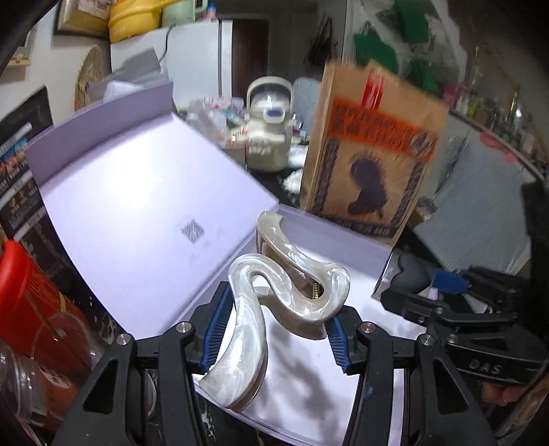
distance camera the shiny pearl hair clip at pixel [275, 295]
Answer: 9.9 centimetres
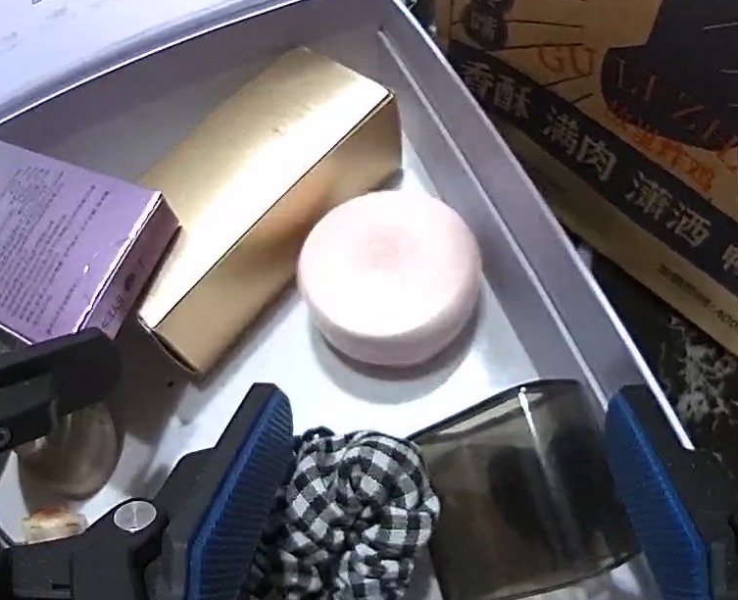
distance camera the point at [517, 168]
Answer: 13.3 centimetres
